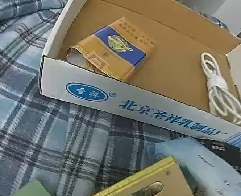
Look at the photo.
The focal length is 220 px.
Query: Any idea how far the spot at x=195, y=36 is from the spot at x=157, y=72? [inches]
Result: 4.8 in.
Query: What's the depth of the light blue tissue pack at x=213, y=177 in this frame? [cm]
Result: 12.4 cm.
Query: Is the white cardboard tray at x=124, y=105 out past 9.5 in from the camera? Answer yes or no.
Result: No.
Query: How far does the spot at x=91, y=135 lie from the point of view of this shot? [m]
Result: 0.161 m.
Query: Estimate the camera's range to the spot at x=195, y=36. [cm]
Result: 31.3 cm.
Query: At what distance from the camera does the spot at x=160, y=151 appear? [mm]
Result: 154 mm.
